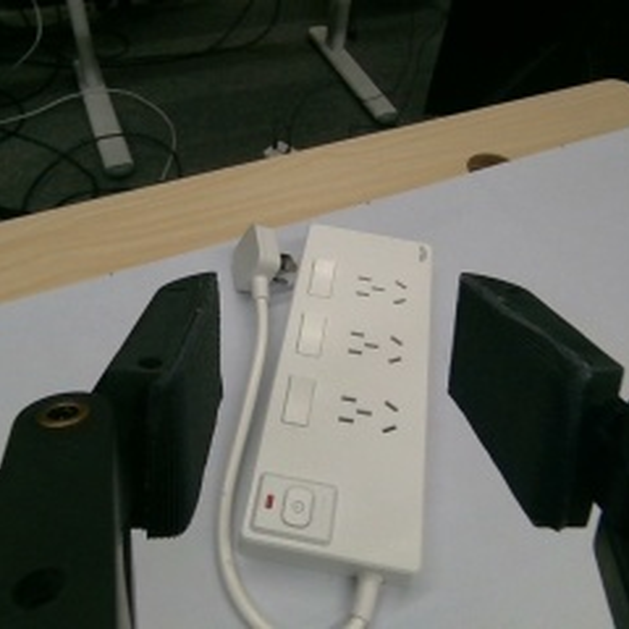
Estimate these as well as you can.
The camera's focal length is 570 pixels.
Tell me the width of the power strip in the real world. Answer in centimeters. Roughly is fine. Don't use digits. Eight centimetres
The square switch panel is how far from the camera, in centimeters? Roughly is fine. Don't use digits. Twenty-seven centimetres
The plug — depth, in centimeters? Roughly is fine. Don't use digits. Thirty-five centimetres
